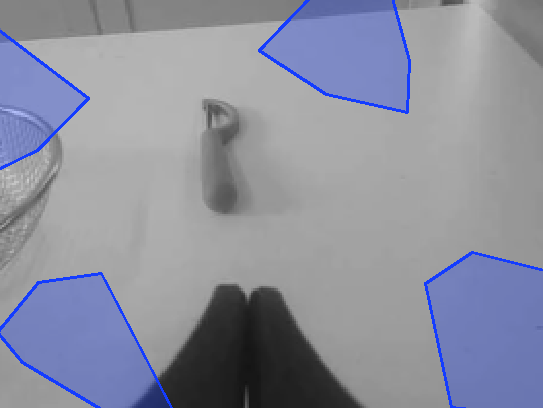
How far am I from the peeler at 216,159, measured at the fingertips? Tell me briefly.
Roughly 31.2 cm.

